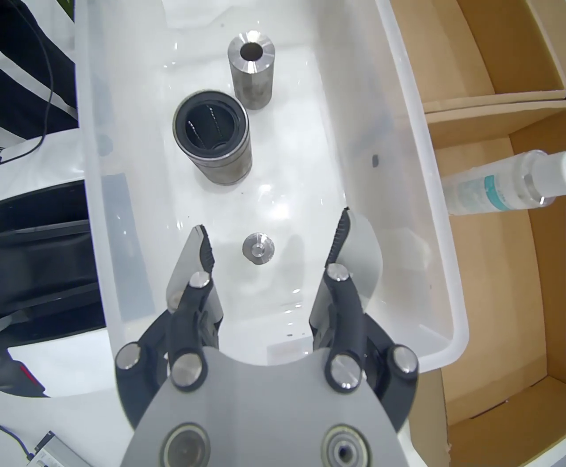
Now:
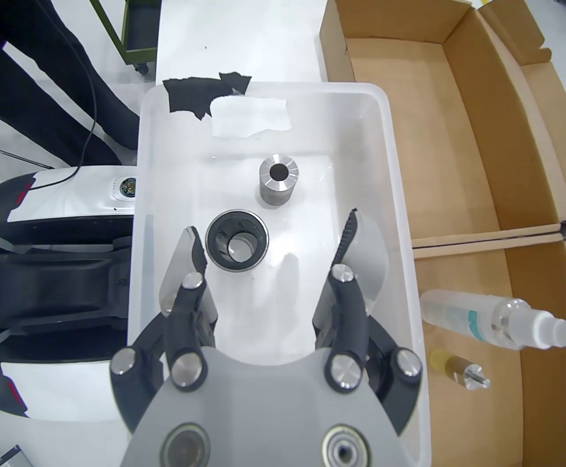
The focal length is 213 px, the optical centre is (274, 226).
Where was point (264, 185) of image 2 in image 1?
[236, 68]
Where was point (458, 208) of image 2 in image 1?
[458, 94]
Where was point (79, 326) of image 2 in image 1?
[81, 301]
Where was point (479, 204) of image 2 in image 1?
[479, 89]
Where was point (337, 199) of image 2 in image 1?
[325, 93]
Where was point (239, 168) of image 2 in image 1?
[207, 72]
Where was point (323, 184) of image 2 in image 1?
[306, 80]
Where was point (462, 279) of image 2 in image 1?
[469, 169]
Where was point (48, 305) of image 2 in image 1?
[43, 284]
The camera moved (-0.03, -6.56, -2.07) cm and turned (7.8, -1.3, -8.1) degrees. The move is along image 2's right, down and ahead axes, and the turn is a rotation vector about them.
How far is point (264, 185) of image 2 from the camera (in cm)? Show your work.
In image 1: (236, 68)
Lens distortion: small
Without the rotation = (236, 68) rotated by (-7.8, 1.3, 8.1) degrees = (263, 106)
Parallax in y = 106 - 185 = -79 px
Pixels from centre = 106 - 226 = -120 px
Depth = (focal length * move down - pixels from centre * move ahead) / parallax = (213 * (-6.56) - (-120) * (-2.07)) / (-79) = (-1397.28 - 248.4) / (-79) = -1645.68 / (-79) = 20.8 cm
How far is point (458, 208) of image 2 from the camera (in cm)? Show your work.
In image 1: (458, 94)
Lens distortion: too large to triangulate
Depth ≈ 25.3 cm
